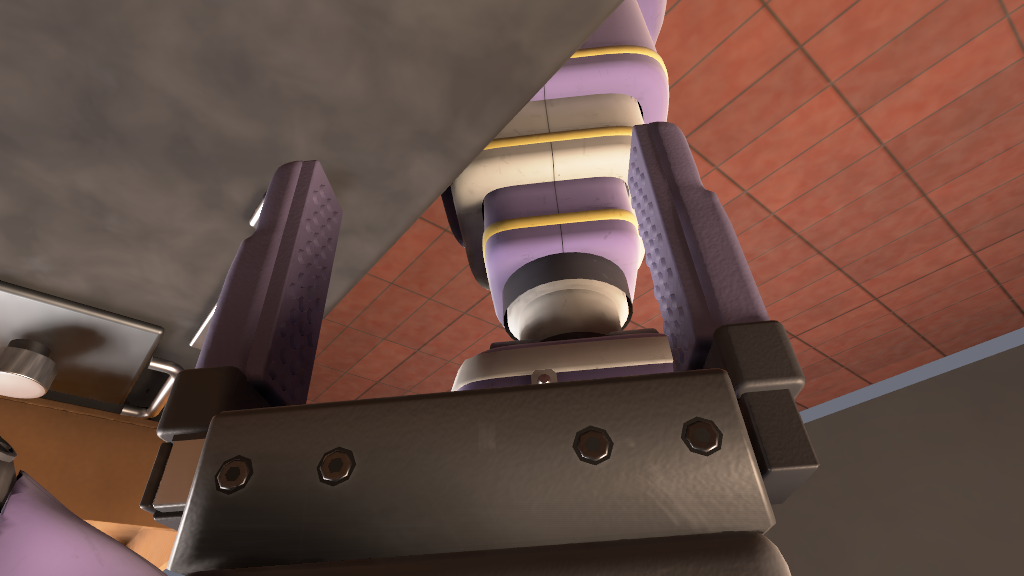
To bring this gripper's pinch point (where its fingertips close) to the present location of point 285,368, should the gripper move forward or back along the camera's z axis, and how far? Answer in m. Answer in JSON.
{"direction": "back", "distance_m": 0.030}

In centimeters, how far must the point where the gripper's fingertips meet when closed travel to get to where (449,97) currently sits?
16.6

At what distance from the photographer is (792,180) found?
1.355 meters

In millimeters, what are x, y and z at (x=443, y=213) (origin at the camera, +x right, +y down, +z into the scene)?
(-173, -188, 1386)

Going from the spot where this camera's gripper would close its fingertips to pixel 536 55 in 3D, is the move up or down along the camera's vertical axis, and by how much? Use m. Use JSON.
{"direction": "up", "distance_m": 0.083}

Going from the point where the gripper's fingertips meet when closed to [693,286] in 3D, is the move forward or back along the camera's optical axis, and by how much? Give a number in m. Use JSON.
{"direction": "back", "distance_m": 0.036}

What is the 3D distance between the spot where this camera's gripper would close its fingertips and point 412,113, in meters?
0.173

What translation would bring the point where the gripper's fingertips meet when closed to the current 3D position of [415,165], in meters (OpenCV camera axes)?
(-0.047, -0.042, 0.183)

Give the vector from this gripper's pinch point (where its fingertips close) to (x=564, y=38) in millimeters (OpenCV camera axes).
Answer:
(32, -88, 128)

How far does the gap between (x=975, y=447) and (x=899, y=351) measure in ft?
1.529

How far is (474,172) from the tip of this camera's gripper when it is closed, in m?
0.393

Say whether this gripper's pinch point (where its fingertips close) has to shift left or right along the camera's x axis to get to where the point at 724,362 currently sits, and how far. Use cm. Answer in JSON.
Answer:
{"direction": "right", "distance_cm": 3.9}

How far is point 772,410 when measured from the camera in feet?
0.255

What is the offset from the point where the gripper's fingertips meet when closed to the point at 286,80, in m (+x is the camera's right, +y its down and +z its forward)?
(-0.101, -0.073, 0.137)

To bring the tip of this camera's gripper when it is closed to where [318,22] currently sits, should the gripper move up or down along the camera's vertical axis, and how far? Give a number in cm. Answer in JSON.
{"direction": "up", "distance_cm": 9.0}

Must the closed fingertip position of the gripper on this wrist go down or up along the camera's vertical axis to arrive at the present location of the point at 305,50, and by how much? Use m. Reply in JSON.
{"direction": "up", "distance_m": 0.082}

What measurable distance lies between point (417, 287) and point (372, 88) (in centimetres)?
137.1

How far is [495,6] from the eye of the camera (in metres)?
0.242

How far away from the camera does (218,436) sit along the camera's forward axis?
0.072 m

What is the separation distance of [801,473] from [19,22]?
0.330 metres
